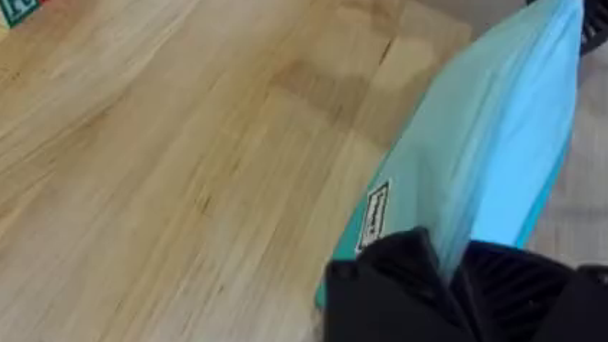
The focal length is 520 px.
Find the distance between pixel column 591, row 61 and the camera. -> ~39.0 cm
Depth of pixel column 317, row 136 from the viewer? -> ~32.3 cm
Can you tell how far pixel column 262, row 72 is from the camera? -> ~35.0 cm
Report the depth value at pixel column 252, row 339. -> ~24.6 cm
